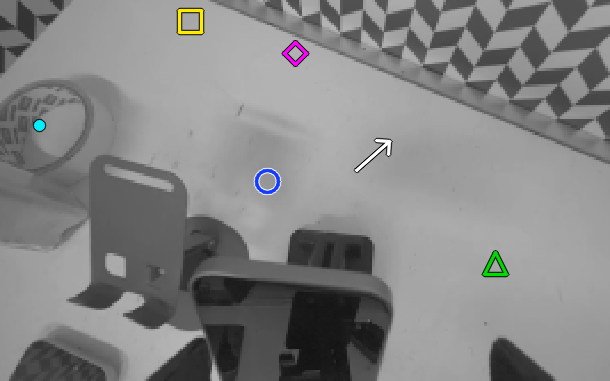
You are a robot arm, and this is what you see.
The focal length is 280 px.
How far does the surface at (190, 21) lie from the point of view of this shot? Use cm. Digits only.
33.9
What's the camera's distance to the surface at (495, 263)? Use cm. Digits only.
22.5
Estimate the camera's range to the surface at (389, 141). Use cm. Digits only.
27.0
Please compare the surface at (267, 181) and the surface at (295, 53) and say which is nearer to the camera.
surface at (267, 181)
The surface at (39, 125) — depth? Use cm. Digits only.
31.3
